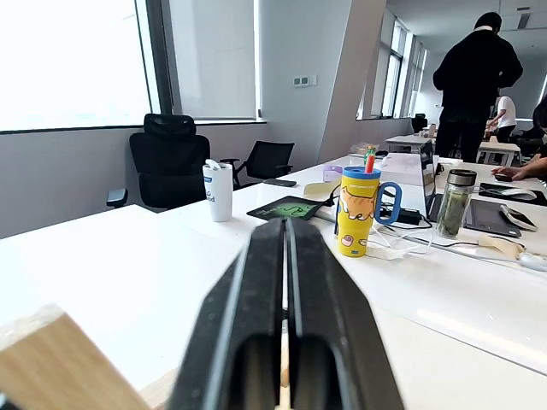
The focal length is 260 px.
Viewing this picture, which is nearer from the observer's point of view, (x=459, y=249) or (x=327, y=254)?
(x=327, y=254)

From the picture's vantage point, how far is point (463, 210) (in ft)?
2.198

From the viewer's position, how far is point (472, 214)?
0.777 metres

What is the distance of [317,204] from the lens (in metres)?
0.842

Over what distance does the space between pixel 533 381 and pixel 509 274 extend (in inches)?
10.68

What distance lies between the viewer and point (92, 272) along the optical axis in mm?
525

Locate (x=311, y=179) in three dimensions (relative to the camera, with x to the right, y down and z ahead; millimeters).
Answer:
(152, -171, 1203)

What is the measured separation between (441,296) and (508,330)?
0.097 meters

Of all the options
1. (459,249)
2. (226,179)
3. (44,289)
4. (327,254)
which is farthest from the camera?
(226,179)

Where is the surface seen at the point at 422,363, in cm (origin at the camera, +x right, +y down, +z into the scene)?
(18.6, 19.0, 33.7)

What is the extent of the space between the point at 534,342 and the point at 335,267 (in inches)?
19.05

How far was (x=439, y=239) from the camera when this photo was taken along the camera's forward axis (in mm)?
651

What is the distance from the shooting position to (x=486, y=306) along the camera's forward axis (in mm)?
433

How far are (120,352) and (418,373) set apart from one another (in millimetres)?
388

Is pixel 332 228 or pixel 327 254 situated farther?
pixel 332 228

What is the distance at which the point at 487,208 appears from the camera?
32.37 inches

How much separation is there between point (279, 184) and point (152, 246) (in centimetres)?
61.1

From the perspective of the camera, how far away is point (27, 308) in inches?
16.75

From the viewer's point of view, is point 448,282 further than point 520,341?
Yes

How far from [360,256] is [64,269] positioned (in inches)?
24.44

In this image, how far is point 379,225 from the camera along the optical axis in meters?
0.722

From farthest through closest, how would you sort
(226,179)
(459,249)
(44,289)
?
1. (226,179)
2. (459,249)
3. (44,289)

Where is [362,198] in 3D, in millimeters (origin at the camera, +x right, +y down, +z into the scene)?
(173, -37, 534)
